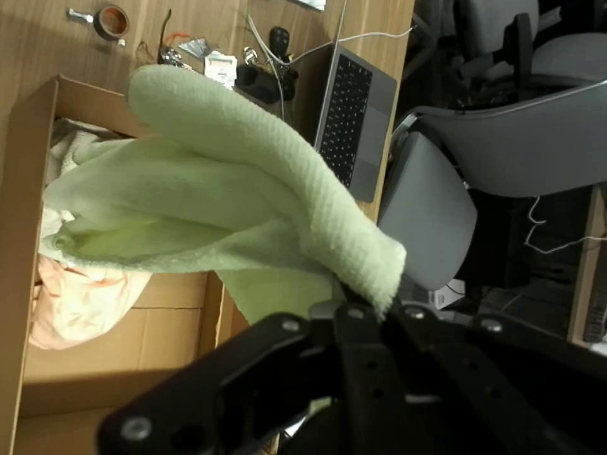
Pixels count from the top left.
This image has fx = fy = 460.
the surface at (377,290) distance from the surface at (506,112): 1.484 meters
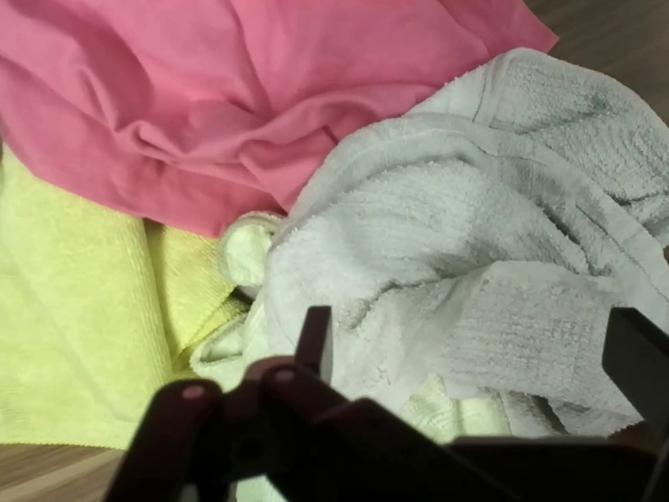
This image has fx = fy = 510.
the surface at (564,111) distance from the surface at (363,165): 0.114 meters
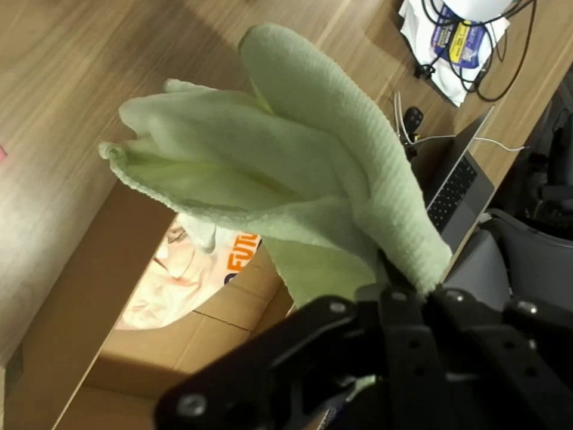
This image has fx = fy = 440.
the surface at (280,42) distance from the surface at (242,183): 0.062 meters
